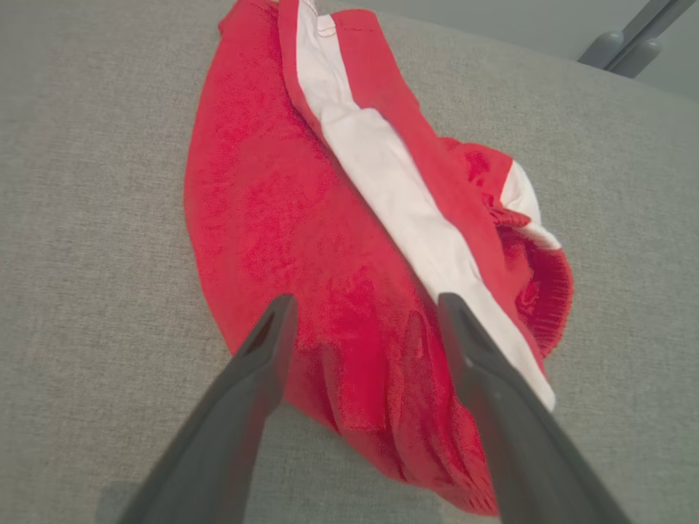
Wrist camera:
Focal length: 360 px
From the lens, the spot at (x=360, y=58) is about 230 mm away.
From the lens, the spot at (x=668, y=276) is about 209 mm away.
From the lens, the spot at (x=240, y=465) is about 68 mm away.
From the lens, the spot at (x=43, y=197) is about 187 mm away.
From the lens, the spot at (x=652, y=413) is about 182 mm away.
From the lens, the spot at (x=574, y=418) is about 177 mm away.
